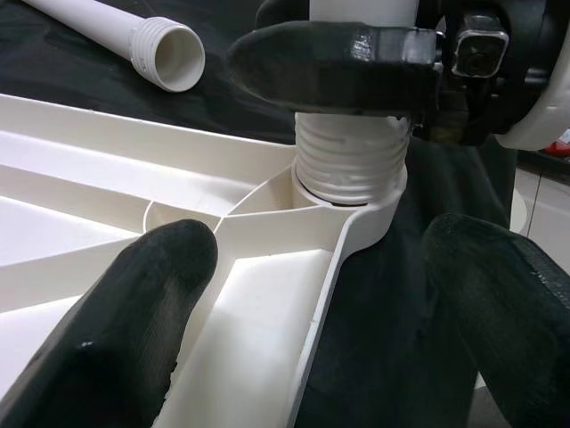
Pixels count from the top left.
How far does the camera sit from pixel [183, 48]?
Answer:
9.7 inches.
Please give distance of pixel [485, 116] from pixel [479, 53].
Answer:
0.8 inches.
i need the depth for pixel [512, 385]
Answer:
2.5 inches.
